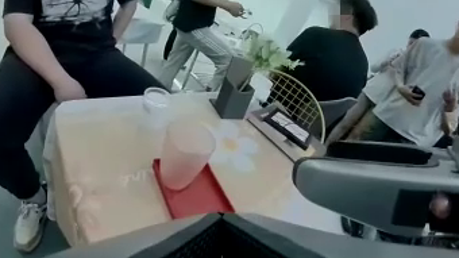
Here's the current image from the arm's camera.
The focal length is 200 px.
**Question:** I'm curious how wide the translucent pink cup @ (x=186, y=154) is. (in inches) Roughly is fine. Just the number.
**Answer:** 3

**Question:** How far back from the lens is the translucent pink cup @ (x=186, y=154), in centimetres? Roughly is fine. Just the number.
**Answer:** 27

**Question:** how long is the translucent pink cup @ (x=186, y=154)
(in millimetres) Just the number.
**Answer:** 120

